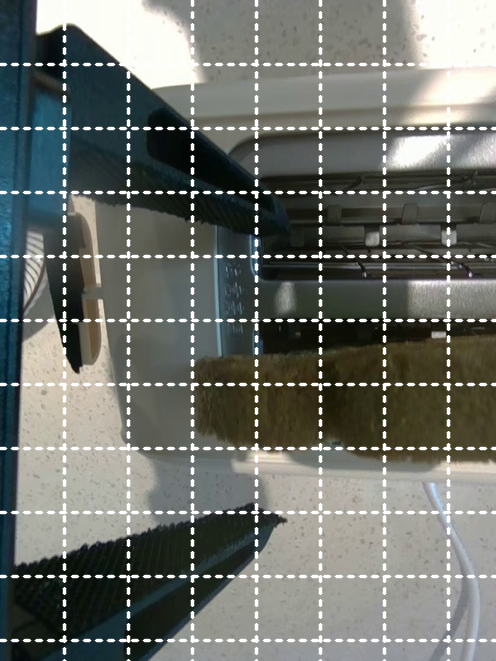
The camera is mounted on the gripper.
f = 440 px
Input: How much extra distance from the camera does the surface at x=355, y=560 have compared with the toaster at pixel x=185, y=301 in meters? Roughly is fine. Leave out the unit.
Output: 0.21
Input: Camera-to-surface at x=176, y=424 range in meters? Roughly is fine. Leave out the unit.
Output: 0.15
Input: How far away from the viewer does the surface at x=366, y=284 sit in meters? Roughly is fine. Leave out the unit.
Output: 0.14
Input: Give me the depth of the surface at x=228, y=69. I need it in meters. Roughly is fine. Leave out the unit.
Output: 0.27
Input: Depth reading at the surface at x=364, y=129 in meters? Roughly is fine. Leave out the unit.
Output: 0.12
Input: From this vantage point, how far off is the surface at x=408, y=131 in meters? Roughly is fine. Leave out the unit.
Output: 0.12
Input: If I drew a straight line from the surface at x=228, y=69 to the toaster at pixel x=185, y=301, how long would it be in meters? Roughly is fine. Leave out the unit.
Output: 0.20
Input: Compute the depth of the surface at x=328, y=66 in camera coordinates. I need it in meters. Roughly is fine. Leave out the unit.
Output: 0.26
